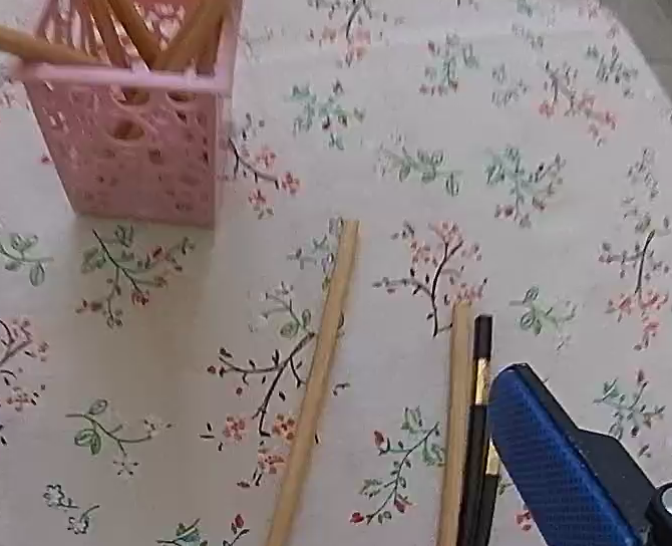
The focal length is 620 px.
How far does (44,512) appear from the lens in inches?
8.51

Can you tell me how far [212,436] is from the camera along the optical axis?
0.794 feet

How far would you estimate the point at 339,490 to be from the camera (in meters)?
0.243

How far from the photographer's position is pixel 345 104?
1.029ft

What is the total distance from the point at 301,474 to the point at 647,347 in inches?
7.29

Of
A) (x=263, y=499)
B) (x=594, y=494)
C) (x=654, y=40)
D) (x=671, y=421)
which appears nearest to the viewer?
(x=594, y=494)

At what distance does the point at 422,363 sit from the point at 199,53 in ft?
0.521

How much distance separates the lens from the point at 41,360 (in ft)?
0.784

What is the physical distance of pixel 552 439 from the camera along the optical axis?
9.3 centimetres

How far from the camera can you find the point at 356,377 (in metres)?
0.262

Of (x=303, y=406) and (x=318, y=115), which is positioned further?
(x=318, y=115)

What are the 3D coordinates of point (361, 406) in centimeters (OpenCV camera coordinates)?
(1.2, 5.6, 25.7)

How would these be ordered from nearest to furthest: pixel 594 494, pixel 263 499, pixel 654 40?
pixel 594 494 < pixel 263 499 < pixel 654 40

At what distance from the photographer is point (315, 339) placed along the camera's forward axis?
0.265 metres

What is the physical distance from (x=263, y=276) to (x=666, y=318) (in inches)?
8.41

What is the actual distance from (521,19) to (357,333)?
0.239 meters

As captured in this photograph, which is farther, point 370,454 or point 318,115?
point 318,115

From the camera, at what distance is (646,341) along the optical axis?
0.291 m

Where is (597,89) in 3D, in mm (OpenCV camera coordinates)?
(167, -108, 352)

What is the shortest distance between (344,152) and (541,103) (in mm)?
127

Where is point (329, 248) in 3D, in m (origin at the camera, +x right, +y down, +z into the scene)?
(-0.003, -0.011, 0.282)

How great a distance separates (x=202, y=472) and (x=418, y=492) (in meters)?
0.089

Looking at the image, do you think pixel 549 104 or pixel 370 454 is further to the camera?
pixel 549 104
